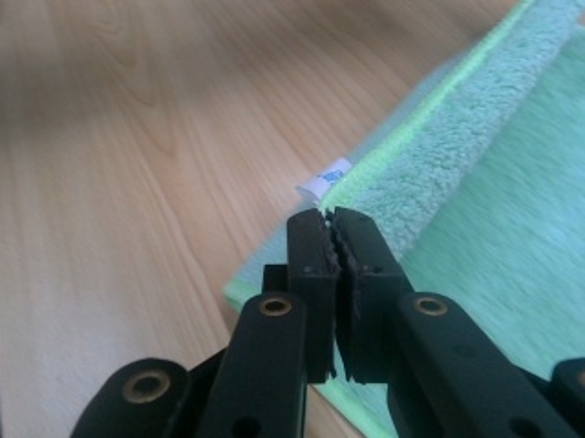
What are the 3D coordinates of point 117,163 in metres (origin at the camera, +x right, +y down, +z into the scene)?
(-0.090, -0.029, 0.204)

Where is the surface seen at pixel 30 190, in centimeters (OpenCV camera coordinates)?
(-13.3, -1.4, 20.0)

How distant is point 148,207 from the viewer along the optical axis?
0.621 feet

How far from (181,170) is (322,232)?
0.126 m

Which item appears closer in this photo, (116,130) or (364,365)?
(364,365)

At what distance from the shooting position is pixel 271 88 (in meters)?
0.223

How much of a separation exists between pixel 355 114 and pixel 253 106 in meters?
0.055

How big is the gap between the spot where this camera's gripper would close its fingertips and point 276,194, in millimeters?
79

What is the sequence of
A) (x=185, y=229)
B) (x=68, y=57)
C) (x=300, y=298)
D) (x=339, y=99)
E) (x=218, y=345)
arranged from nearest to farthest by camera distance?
(x=300, y=298)
(x=218, y=345)
(x=185, y=229)
(x=339, y=99)
(x=68, y=57)

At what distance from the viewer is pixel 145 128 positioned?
214mm

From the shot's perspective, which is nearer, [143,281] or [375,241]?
[375,241]

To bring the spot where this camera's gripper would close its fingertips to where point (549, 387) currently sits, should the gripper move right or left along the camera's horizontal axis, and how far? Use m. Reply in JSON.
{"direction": "right", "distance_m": 0.029}

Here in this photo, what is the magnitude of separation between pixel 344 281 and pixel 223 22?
9.10 inches

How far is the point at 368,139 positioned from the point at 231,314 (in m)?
0.108

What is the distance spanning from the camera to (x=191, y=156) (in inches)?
7.99

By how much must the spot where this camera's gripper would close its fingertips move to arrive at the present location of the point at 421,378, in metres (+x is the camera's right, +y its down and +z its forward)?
(0.010, 0.017, -0.054)

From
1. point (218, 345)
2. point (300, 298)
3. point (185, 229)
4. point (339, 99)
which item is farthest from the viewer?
point (339, 99)

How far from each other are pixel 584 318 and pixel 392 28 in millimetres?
186

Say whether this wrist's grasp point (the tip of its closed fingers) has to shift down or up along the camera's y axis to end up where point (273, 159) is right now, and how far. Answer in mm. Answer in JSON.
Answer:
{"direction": "up", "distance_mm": 36}

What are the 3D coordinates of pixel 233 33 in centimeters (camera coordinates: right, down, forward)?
(-3.8, -11.7, 25.0)

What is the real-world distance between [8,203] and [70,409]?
11.0 cm

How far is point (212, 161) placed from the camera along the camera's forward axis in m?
0.200

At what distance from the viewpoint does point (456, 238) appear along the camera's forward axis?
0.557 ft

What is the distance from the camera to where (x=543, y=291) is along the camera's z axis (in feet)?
0.513

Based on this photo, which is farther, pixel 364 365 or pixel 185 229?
pixel 185 229

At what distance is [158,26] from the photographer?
0.260 m

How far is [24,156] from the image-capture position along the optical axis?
21.1 cm
